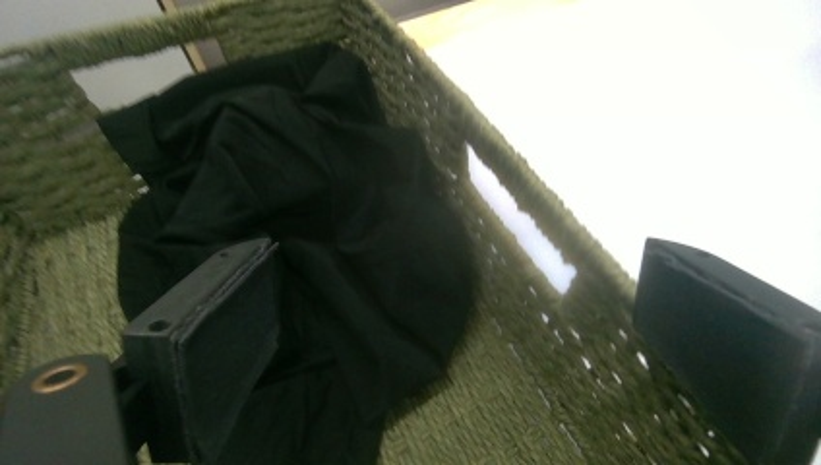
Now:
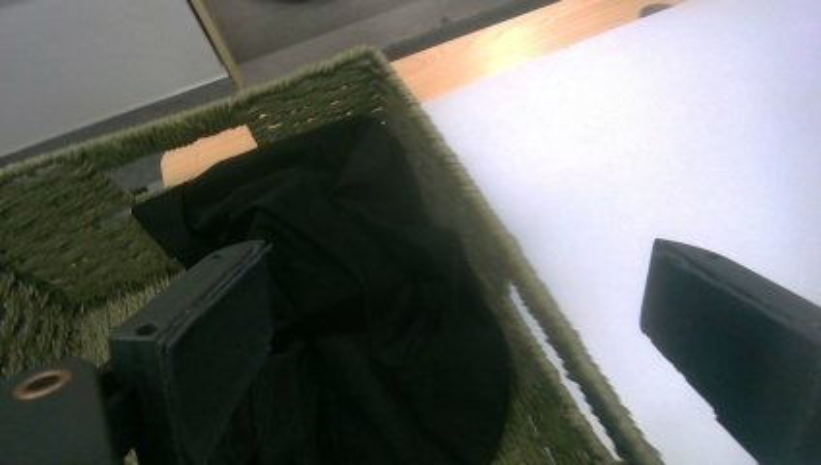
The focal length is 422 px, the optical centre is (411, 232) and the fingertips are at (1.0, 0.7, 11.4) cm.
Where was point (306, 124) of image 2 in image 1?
[276, 46]
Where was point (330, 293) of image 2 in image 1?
[296, 188]
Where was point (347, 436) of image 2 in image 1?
[312, 331]
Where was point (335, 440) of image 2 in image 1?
[300, 334]
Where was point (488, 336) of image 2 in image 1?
[450, 228]
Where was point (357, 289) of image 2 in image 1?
[322, 185]
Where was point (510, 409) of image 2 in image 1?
[474, 311]
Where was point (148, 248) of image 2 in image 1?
[112, 173]
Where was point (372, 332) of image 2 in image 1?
[337, 231]
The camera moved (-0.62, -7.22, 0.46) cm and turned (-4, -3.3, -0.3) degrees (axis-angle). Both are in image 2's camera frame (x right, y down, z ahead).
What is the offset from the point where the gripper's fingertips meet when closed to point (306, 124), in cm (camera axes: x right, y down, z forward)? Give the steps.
Same point in image 1: (276, 46)
Lens distortion: small
With the camera's turn undone = (276, 46) rotated by (4, 3.3, 0.3) degrees = (299, 12)
Shift in y = 12 − 124 = -112 px
Pixels from centre = 12 − 232 = -220 px
Depth = (focal length × move down − pixels from centre × move ahead) ÷ shift = (422 × (-7.22) − (-220) × 0.46) ÷ (-112) = (-3046.84 − (-101.2)) ÷ (-112) = -2945.64 ÷ (-112) = 26.3 cm
Right of the camera = (x − centre x) × depth ÷ focal length = (306 − 411) × 26.3 ÷ 422 = -6.5 cm
Down from the camera = (y − centre y) × depth ÷ focal length = (124 − 232) × 26.3 ÷ 422 = -6.7 cm
Offset = (right, down, depth) − fingertips = (-6.5, -6.7, 26.3) − (1.0, 0.7, 11.4) = (-7.5, -7.4, 14.9) cm
Between the fingers? no
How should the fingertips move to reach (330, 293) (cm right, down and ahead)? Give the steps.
Same point in image 1: (296, 188)
Lens distortion: small
With the camera's turn undone = (296, 188) rotated by (4, 3.3, 0.3) degrees = (321, 158)
Shift in y = 158 − 293 = -135 px
Pixels from centre = 158 − 232 = -74 px
Depth = (focal length × move down − pixels from centre × move ahead) ÷ shift = (422 × (-7.22) − (-74) × 0.46) ÷ (-135) = (-3046.84 − (-34.04)) ÷ (-135) = -3012.8 ÷ (-135) = 22.3 cm
Right of the camera = (x − centre x) × depth ÷ focal length = (330 − 411) × 22.3 ÷ 422 = -4.3 cm
Down from the camera = (y − centre y) × depth ÷ focal length = (293 − 232) × 22.3 ÷ 422 = 3.2 cm
Offset = (right, down, depth) − fingertips = (-4.3, 3.2, 22.3) − (1.0, 0.7, 11.4) = (-5.3, 2.5, 10.9) cm
Between the fingers? no
